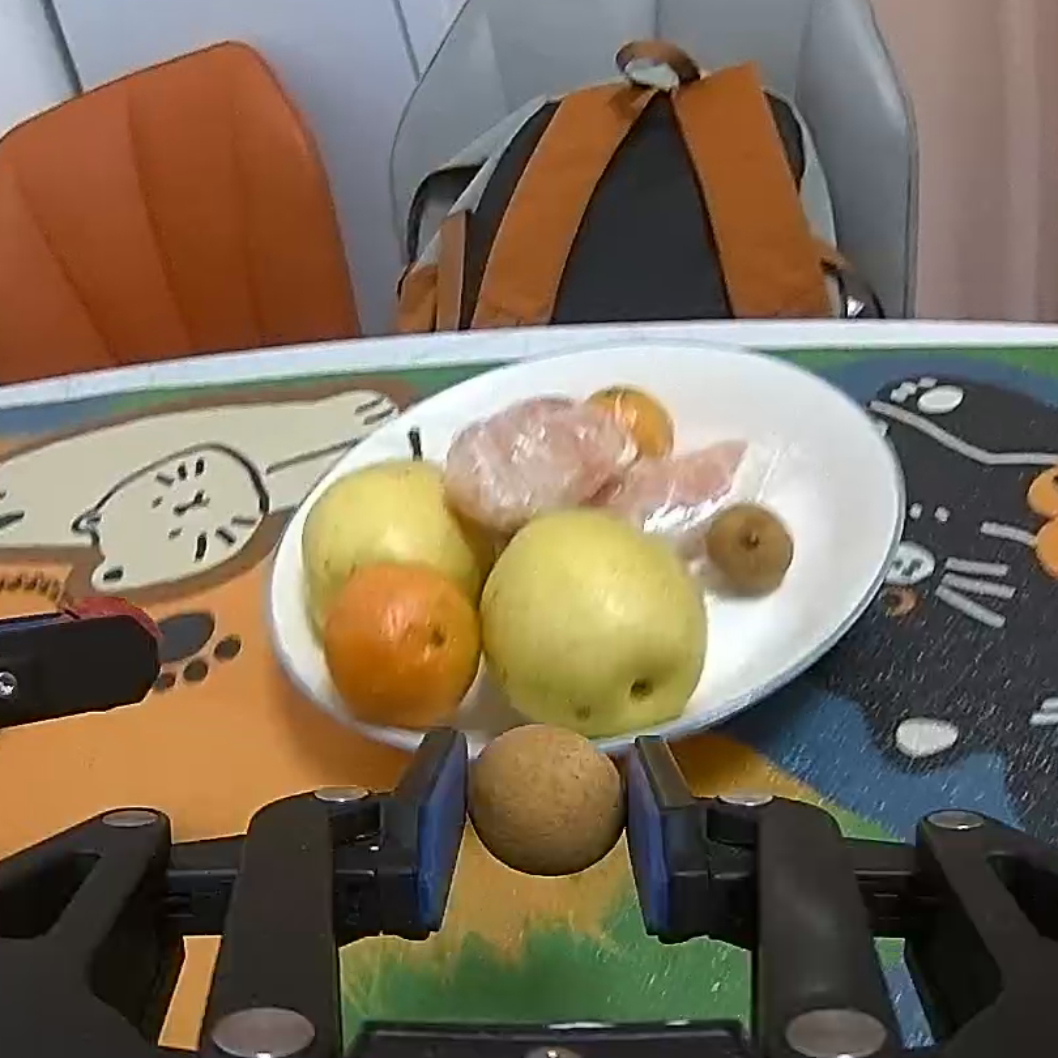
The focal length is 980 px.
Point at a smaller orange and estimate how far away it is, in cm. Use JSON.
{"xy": [396, 632], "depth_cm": 23.9}
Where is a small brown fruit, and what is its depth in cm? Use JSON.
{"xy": [541, 790], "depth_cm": 12.9}
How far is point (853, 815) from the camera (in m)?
0.239
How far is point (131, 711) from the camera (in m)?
0.332
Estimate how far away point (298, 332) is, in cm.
107.8
